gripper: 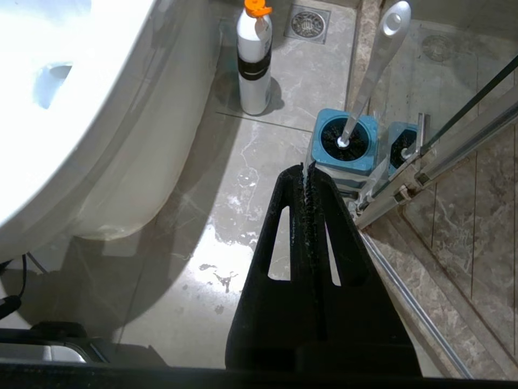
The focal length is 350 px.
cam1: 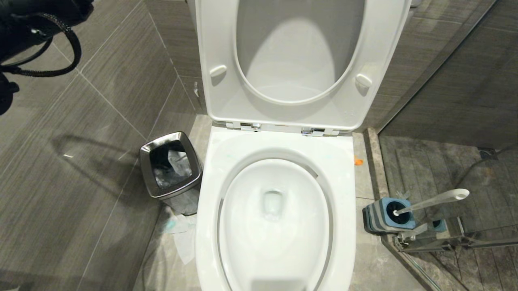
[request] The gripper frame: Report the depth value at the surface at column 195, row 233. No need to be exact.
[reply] Roughly 69cm from the viewpoint.
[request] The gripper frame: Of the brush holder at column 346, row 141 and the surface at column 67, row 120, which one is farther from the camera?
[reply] I think the brush holder at column 346, row 141.
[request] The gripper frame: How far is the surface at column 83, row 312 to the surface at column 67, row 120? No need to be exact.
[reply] Just about 47cm.
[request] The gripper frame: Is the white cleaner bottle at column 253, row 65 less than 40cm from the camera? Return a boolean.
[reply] False
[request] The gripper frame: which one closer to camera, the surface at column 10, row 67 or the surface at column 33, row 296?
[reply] It looks like the surface at column 10, row 67 is nearer.
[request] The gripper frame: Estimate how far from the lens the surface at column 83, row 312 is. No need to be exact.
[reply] Depth: 65cm.
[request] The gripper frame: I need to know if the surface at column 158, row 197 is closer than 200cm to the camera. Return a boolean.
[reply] True
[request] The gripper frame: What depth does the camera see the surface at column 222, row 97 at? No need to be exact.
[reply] Close to 78cm.
